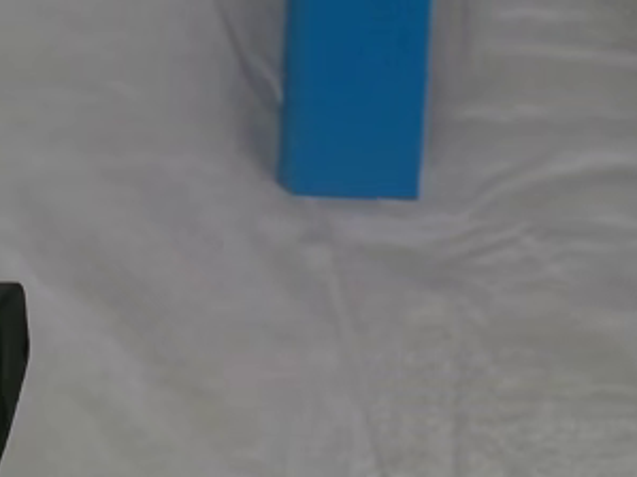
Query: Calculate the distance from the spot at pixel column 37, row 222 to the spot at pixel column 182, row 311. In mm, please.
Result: 58mm
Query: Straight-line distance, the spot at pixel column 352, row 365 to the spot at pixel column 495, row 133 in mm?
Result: 97mm
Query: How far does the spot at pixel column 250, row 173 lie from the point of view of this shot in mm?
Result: 287mm
